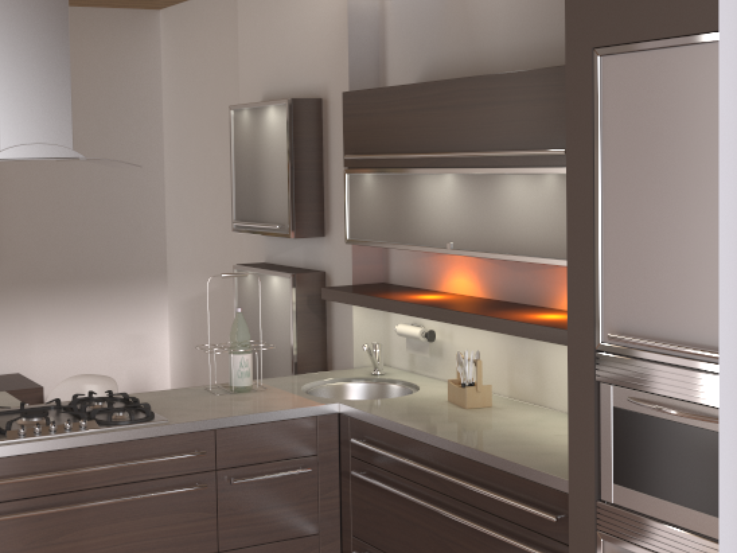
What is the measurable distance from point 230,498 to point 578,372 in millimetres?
1499

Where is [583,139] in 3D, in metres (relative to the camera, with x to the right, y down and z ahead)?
(0.54, -0.35, 3.09)

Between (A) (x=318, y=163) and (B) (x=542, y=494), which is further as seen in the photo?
(A) (x=318, y=163)

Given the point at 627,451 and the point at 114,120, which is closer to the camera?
the point at 627,451

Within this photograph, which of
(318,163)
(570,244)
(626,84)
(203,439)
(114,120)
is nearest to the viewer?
(626,84)

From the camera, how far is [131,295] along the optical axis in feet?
23.1

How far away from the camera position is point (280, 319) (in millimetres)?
5240

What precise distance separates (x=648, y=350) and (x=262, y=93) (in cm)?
306

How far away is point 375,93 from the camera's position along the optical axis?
445 cm

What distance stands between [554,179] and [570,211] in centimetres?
51

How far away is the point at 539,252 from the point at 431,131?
0.68 m

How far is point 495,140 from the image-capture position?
3858 mm

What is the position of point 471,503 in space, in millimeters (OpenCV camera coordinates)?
(308, 687, 3686)

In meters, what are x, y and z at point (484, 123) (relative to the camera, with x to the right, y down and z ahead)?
(0.37, -0.50, 3.90)

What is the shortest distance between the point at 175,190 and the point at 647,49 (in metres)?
4.47

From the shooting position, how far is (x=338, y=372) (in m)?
4.96

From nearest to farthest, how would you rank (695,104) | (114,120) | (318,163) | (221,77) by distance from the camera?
(695,104) < (318,163) < (221,77) < (114,120)

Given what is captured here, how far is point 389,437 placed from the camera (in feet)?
13.3

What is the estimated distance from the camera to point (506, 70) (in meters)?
4.29

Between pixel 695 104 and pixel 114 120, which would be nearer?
pixel 695 104

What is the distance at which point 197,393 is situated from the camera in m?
4.53

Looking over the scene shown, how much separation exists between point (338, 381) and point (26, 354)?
2658mm

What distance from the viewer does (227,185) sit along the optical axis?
6.35m
